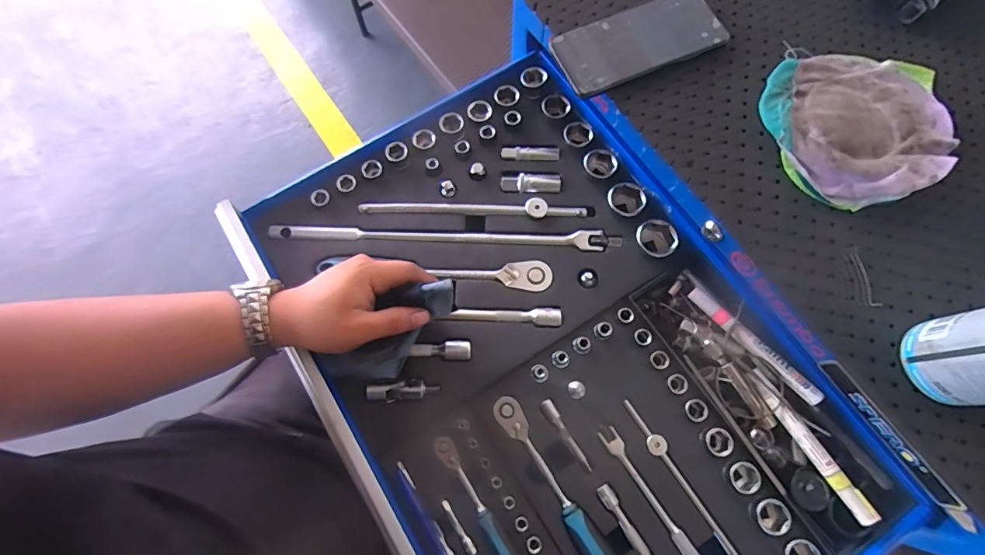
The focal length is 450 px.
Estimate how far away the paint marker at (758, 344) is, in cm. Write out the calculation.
Edge pixels: (692, 290), (820, 402)
True size across the view ≈ 16.1 cm
Size in the image = √((820 - 692)² + (402 - 290)²) = 170 px
Depth = focal length · true size / size in the image = 450 · 16.1 / 170 = 42.6 cm
